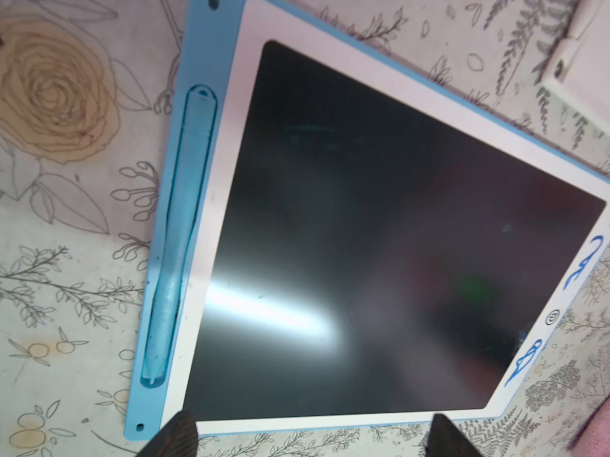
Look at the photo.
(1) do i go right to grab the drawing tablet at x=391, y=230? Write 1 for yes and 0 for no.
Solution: 1
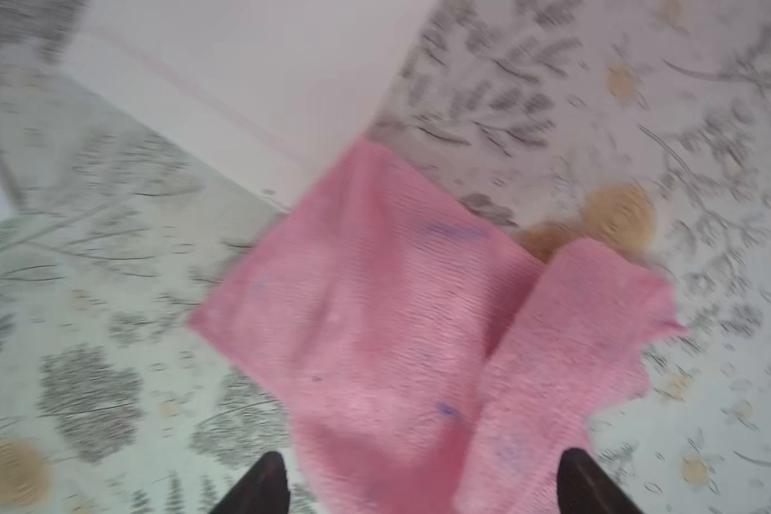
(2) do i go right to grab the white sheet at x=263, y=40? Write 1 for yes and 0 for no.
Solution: 0
